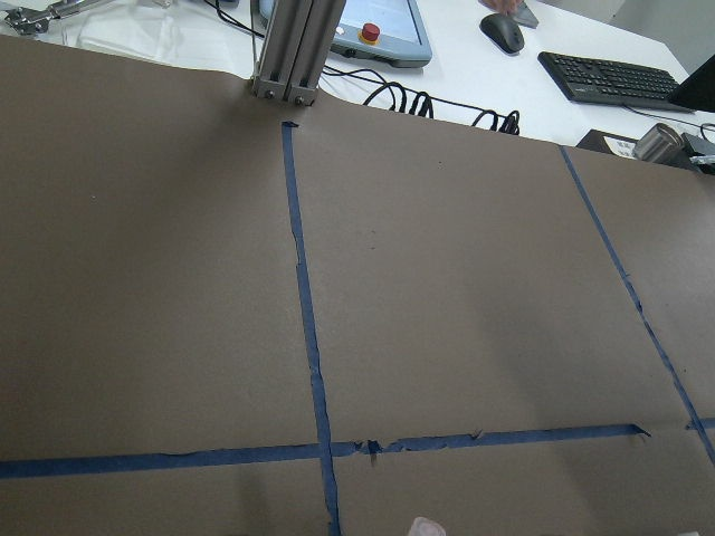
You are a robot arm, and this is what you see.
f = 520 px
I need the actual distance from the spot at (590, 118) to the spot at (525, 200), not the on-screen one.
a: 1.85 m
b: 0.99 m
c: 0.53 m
c
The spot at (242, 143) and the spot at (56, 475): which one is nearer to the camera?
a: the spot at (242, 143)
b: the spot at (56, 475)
b
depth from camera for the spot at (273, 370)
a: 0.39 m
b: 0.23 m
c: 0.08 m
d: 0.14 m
a
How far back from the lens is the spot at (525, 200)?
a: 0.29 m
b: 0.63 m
b
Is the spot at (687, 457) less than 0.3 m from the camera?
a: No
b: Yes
a
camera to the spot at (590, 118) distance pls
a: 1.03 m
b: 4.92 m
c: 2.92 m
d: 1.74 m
a
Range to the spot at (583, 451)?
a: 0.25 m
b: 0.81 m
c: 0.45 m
c
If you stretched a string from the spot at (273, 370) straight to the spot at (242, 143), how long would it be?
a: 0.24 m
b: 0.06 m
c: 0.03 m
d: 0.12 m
a
